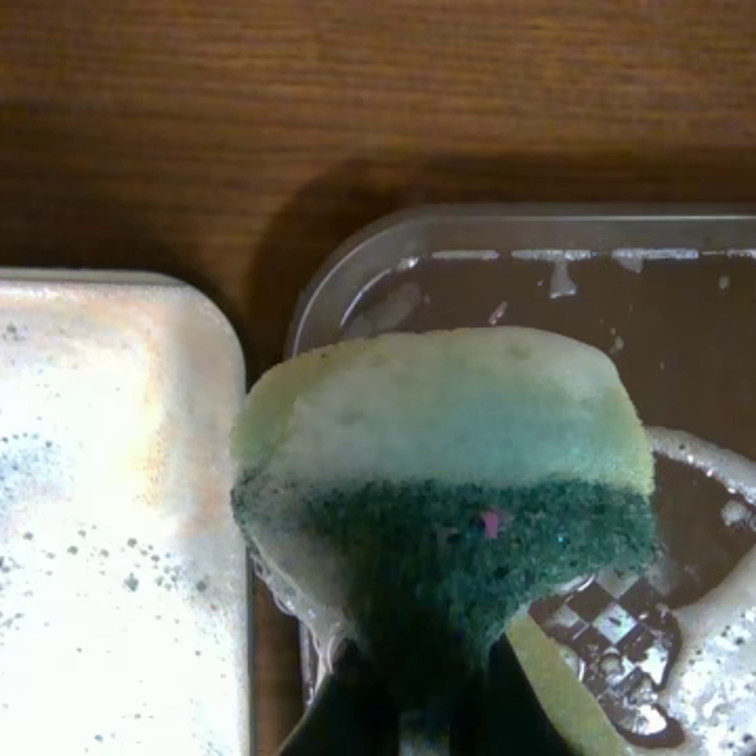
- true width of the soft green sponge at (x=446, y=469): 0.05 m
